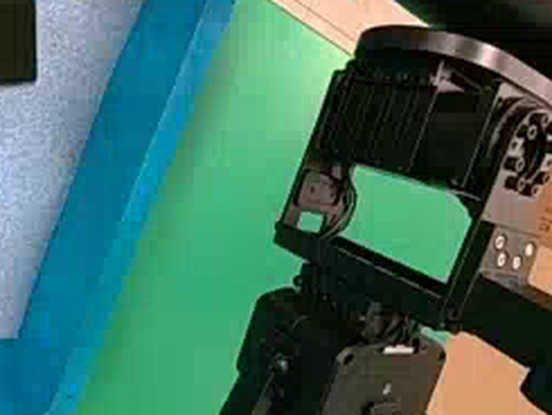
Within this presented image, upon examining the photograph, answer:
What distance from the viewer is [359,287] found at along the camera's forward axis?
0.216m

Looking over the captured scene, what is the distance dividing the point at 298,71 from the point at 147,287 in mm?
265

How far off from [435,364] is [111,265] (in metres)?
0.201

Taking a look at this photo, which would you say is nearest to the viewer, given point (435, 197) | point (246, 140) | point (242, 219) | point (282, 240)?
point (282, 240)

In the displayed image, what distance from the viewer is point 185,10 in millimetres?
309

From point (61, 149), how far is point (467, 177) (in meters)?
0.290

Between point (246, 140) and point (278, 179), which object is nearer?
point (246, 140)

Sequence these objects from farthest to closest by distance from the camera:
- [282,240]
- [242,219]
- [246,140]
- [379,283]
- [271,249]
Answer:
[271,249] → [242,219] → [246,140] → [282,240] → [379,283]

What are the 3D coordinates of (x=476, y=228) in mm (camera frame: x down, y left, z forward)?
(8, -72, 190)

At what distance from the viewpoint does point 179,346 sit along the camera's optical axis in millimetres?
526

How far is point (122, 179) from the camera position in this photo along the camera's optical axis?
31.9cm

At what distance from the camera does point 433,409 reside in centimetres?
226.0

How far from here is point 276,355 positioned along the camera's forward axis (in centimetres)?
21.0

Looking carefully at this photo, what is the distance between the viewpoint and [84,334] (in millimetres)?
325

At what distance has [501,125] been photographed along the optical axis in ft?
0.610

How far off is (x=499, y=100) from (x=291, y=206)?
10.5 cm

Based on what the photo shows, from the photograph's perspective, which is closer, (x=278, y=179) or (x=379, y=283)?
(x=379, y=283)

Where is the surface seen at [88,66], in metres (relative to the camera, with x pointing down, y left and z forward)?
(-0.106, 0.140, 0.346)

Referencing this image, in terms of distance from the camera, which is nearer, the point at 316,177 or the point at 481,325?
the point at 481,325

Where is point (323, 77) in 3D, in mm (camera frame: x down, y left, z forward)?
(-137, -48, 521)

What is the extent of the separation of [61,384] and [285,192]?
303 millimetres

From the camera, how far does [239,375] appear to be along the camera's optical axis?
8.62 inches

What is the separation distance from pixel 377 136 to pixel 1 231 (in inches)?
11.42
